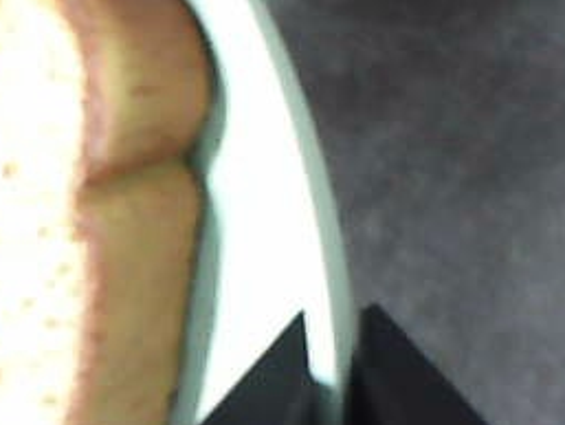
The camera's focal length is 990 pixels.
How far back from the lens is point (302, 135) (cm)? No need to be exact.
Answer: 11
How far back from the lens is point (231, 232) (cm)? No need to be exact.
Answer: 15
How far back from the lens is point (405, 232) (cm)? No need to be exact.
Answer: 26
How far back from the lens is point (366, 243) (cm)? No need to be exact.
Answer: 26
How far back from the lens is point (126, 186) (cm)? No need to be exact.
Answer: 15
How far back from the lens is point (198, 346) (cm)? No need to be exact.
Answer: 16
